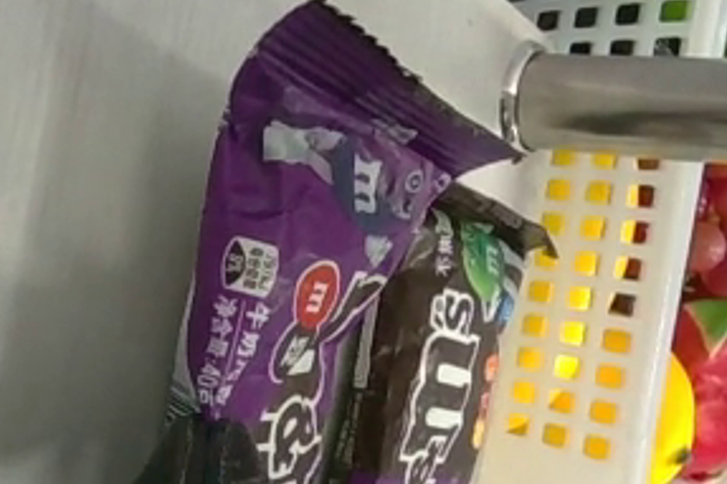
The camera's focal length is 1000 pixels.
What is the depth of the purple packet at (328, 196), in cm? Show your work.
Physical span ≈ 5.8 cm
Edge pixels: (208, 413), (400, 68)
Span in the image = √((400 − 208)² + (413 − 68)²) = 395 px
Depth = focal length × physical span ÷ span in the image = 1000 × 5.8 ÷ 395 = 14.7 cm
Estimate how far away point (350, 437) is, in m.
0.207
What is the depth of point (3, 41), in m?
0.132
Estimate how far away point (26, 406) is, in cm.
14.5
